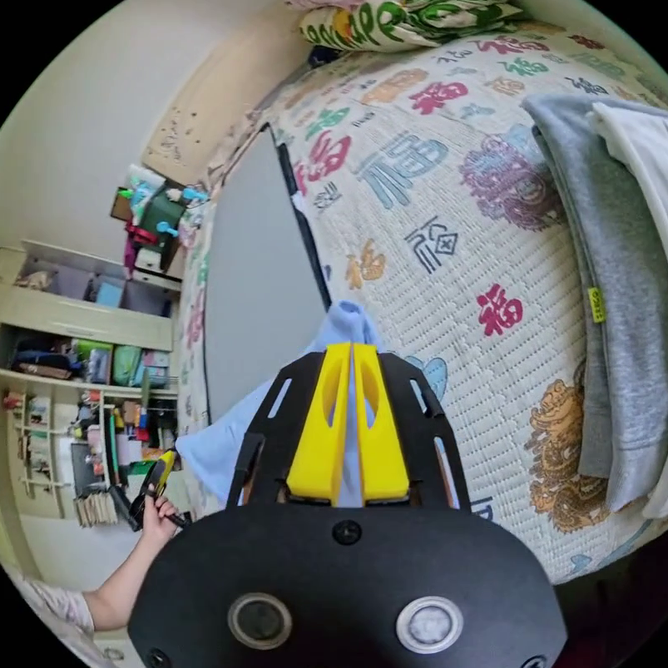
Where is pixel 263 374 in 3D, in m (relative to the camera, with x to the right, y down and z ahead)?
(-0.180, 0.100, 0.567)

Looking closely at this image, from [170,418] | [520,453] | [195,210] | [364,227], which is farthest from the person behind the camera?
[170,418]

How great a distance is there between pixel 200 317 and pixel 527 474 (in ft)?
4.069

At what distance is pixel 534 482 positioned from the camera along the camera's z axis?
18.5cm

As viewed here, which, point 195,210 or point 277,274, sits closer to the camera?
point 277,274

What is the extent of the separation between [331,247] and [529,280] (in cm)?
38.7

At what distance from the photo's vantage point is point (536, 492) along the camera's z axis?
0.585 feet

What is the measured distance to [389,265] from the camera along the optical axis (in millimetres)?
393

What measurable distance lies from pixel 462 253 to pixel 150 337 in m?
3.761

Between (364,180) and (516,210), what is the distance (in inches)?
13.32

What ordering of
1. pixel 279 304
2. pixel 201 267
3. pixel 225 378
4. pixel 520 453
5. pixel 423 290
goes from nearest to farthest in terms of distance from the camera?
pixel 520 453 < pixel 423 290 < pixel 279 304 < pixel 225 378 < pixel 201 267

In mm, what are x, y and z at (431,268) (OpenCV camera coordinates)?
(152, -106, 341)

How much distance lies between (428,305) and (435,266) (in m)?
0.065

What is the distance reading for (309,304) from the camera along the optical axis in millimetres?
496

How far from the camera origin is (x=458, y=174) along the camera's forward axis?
1.073ft

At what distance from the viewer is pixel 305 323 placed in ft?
1.618

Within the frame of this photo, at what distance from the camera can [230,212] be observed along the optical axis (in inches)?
41.97

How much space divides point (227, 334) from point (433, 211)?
70.1 centimetres

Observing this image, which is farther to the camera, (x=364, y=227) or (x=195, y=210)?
(x=195, y=210)

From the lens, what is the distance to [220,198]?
131.9cm

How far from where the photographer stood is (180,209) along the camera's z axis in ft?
6.519

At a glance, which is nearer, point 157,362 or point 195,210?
point 195,210

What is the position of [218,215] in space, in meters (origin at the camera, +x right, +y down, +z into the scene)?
(-0.702, -0.719, 1.225)
